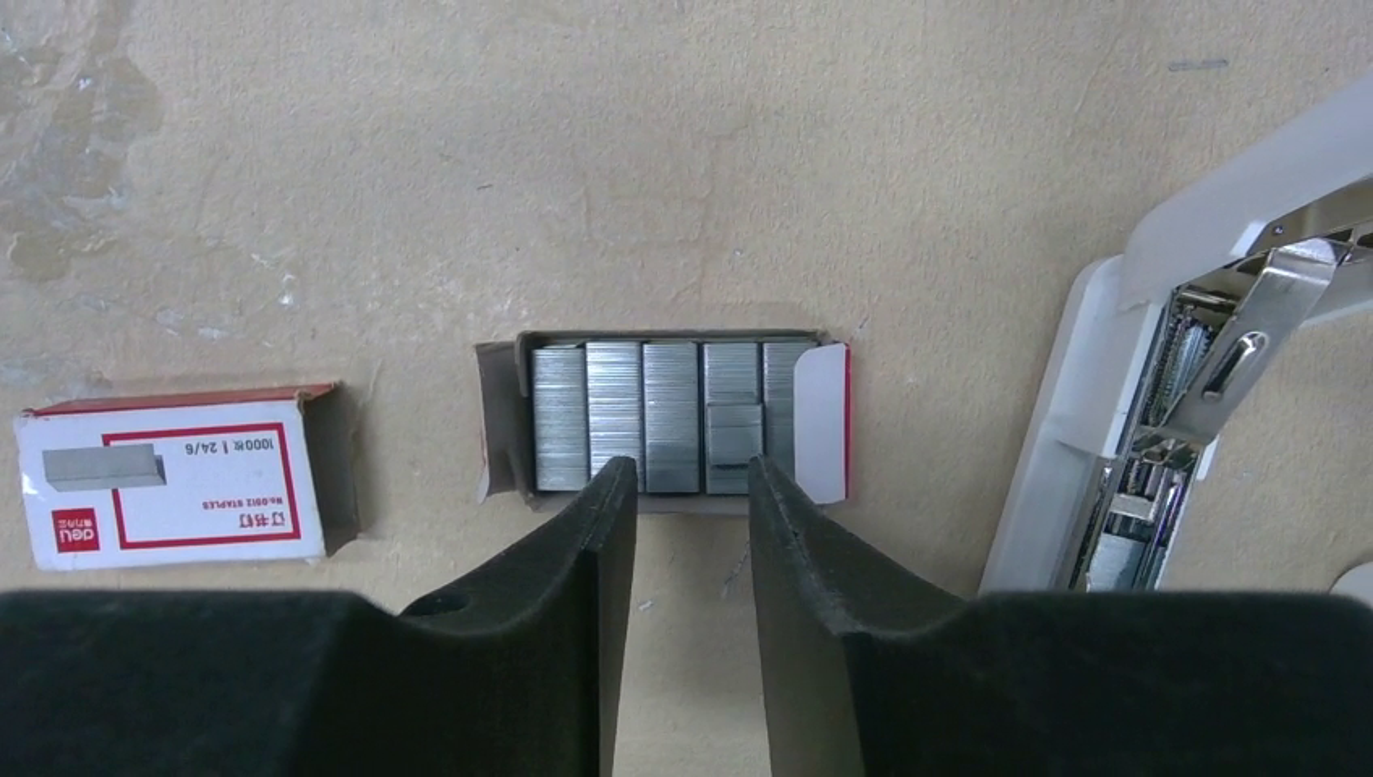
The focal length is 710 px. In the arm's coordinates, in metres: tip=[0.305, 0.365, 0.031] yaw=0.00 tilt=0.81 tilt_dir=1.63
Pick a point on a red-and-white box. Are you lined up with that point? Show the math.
Red-and-white box: pixel (178, 478)
Spot straight below the gripper: (695, 464)
Offset right in the picture ≈ -0.116 m
Offset up in the picture ≈ -0.003 m
Picture right, in the arm's axes = (cos(yaw), sin(yaw)) = (cos(0.00), sin(0.00)) = (1.000, 0.000)
Picture up, in the arm's axes = (-sin(yaw), cos(yaw)) = (0.000, 1.000)
Move = offset right × picture right + offset up × picture up = -0.116 × (1.000, 0.000) + (-0.003) × (0.000, 1.000) = (-0.116, -0.003) m
Target = tip + move = (0.305, 0.365) + (-0.116, -0.003) = (0.189, 0.362) m
Distance to move = √((-0.116)² + (-0.003)²) = 0.116 m
Lined up (within 0.02 m)? 0.116 ≥ 0.02, so no
